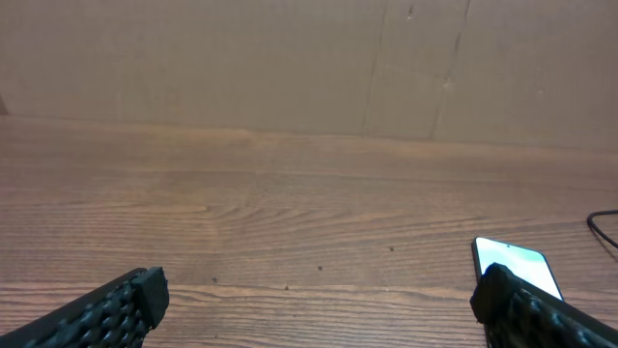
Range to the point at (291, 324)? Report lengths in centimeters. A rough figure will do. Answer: It's roughly 27 centimeters from the lens.
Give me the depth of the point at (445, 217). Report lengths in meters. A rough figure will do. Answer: 0.42 meters from the camera.
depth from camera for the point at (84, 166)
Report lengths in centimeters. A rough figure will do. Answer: About 45 centimeters.
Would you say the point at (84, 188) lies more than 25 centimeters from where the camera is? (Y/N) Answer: Y
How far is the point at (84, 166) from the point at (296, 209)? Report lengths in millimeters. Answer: I'd say 318 millimeters.
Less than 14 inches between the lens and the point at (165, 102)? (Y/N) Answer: N
